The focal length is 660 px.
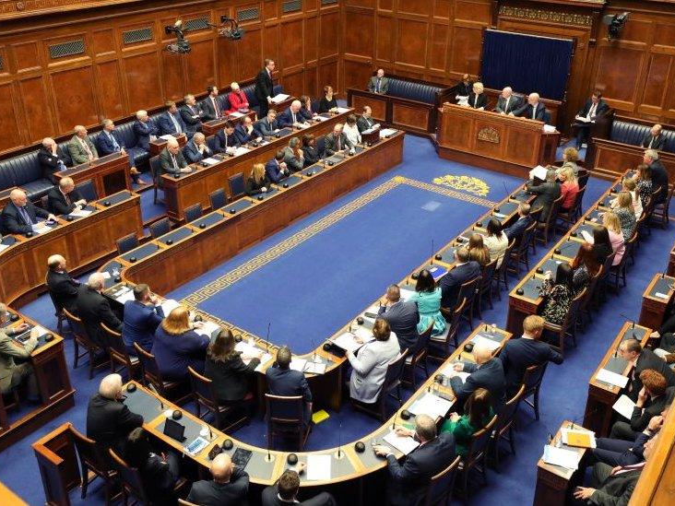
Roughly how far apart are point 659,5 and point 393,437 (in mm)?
11943

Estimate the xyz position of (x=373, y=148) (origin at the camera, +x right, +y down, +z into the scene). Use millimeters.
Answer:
(729, -2145, 13704)

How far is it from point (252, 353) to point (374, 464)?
85.0 inches

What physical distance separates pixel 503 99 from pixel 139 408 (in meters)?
11.3

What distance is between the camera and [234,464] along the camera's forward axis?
585cm

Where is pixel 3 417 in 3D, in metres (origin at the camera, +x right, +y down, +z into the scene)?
(-3.56, 1.75, 7.02)

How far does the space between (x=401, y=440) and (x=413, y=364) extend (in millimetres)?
1769

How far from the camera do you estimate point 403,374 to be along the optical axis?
8.13m

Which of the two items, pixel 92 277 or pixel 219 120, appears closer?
pixel 92 277

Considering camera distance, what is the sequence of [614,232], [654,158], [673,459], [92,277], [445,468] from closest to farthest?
[673,459] < [445,468] < [92,277] < [614,232] < [654,158]

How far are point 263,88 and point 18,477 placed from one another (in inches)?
427

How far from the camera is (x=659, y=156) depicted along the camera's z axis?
43.1 ft

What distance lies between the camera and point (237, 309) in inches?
379

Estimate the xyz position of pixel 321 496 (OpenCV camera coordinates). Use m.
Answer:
(-0.13, 1.93, 5.27)

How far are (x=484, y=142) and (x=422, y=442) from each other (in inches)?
399

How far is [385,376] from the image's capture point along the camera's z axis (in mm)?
7254

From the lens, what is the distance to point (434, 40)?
1719 centimetres

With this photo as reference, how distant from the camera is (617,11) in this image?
569 inches

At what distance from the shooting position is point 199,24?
14740 mm

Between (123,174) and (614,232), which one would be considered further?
(123,174)

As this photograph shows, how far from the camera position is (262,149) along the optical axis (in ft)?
42.4

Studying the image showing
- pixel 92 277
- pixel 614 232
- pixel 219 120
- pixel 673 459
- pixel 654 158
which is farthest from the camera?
pixel 219 120

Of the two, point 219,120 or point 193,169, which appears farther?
point 219,120
